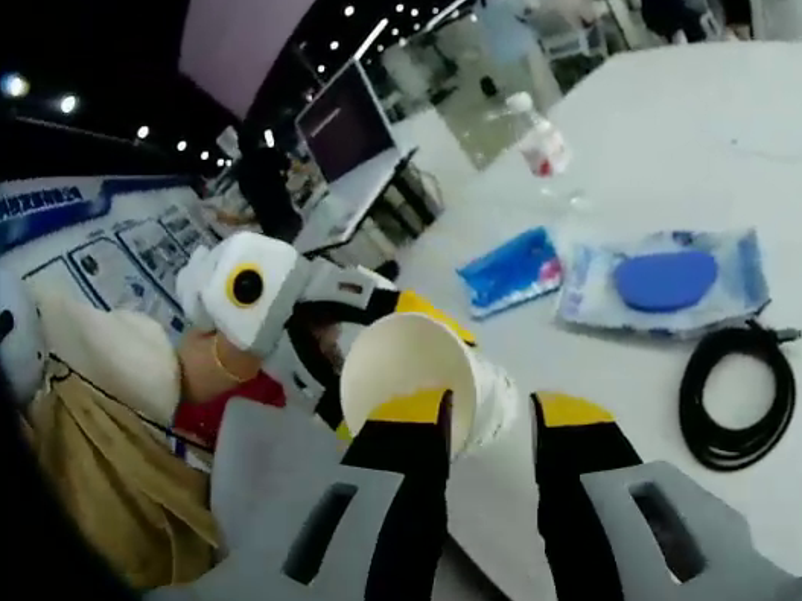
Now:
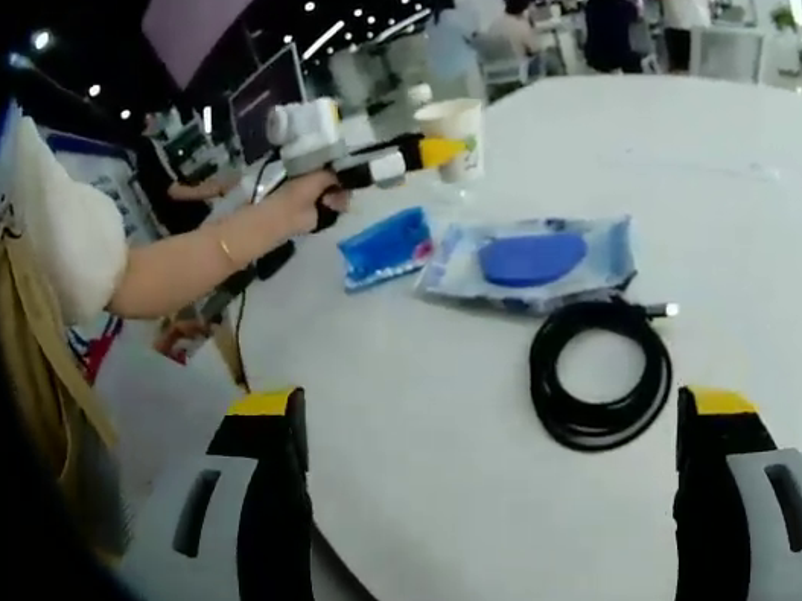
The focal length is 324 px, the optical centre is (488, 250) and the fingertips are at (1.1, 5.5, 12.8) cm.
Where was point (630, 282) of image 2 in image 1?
[764, 308]
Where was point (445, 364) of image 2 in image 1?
[596, 397]
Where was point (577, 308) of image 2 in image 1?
[719, 335]
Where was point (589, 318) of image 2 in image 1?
[728, 344]
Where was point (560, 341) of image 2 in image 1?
[706, 369]
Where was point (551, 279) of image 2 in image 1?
[690, 304]
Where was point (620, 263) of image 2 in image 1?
[754, 287]
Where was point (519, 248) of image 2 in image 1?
[653, 269]
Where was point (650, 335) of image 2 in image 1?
[779, 358]
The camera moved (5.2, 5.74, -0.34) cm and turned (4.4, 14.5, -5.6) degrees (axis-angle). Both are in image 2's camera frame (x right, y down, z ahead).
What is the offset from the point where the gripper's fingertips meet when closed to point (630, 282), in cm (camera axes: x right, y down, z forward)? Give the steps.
Match in image 1: (764, 308)
Lens distortion: too large to triangulate
Depth by eye ≈ 23.2 cm
Right of the camera ≈ 10.9 cm
Down from the camera ≈ 2.5 cm
From the fingertips = (right, down, depth) - fingertips = (10.9, 2.5, 23.2) - (1.1, 5.5, 12.8) = (9.8, -3.0, 10.4) cm
Is that point where the fingertips would close? no
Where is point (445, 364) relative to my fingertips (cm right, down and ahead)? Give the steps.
Match in image 1: (596, 397)
Lens distortion: too large to triangulate
Depth by eye ≈ 26.0 cm
Right of the camera ≈ -3.7 cm
Down from the camera ≈ 9.6 cm
From the fingertips = (right, down, depth) - fingertips = (-3.7, 9.6, 26.0) - (1.1, 5.5, 12.8) = (-4.8, 4.1, 13.2) cm
Is that point where the fingertips would close? no
